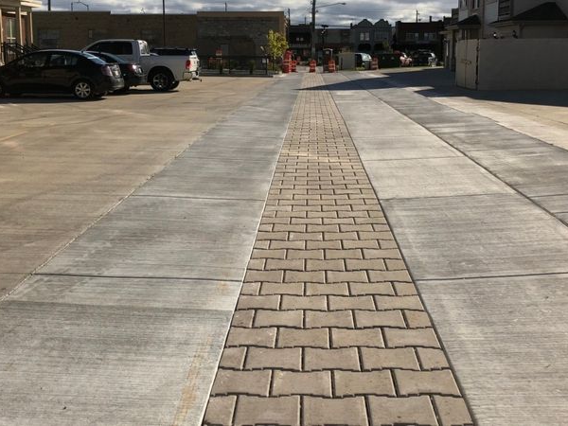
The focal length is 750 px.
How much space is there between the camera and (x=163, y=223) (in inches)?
308

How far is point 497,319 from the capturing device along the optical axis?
5.10 m

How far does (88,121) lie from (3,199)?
866 cm

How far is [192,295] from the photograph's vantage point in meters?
5.66

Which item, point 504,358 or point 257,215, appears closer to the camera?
point 504,358

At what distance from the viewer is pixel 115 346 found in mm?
4705

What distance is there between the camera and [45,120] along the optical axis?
17321 mm

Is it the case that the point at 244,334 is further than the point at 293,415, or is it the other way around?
the point at 244,334

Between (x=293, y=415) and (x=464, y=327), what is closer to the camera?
(x=293, y=415)

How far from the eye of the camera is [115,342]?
4776 millimetres

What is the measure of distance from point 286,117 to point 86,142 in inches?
280

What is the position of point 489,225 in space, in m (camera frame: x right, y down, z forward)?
(2.11, 0.13, 7.59)

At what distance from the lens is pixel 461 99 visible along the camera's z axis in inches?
961

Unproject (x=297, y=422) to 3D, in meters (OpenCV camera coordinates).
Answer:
(0.07, 1.05, 3.75)

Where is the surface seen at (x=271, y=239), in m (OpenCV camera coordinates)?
(-0.12, 0.25, 7.32)

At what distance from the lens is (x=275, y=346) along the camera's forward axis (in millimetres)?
4693

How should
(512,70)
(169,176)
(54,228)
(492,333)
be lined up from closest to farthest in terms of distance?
(492,333) < (54,228) < (169,176) < (512,70)

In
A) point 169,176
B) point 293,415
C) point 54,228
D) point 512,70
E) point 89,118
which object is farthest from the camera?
point 512,70

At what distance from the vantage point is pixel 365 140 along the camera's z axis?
14.4 m

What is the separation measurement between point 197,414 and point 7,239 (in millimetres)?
3984

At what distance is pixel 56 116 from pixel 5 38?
80.7 feet

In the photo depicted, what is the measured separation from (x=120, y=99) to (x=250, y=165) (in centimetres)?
1475

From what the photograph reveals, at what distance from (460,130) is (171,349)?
11918mm
